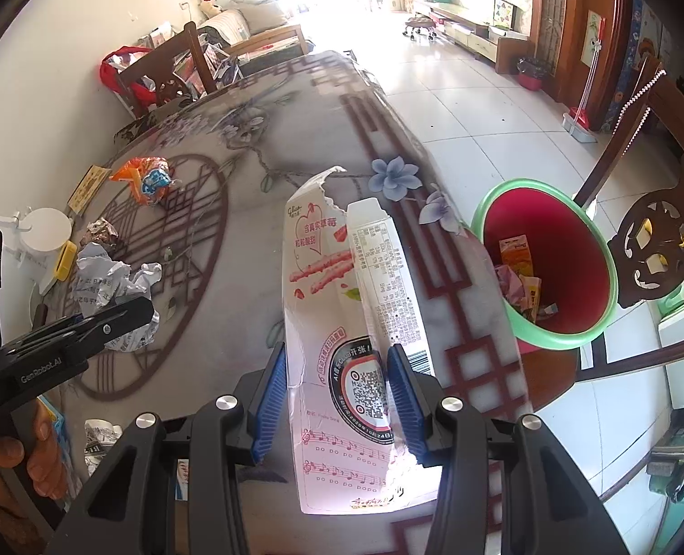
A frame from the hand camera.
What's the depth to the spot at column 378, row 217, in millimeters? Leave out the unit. 144
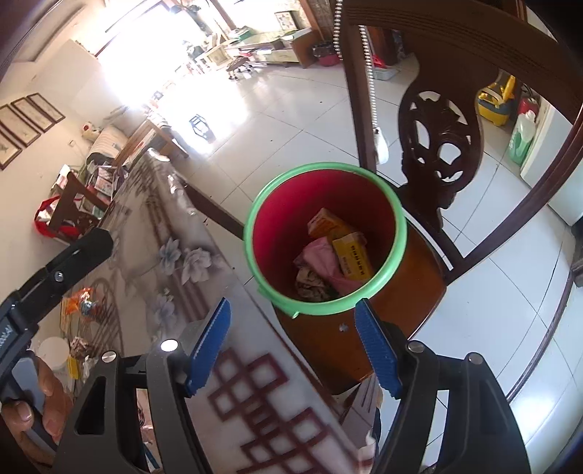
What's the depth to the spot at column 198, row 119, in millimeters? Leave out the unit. 2016
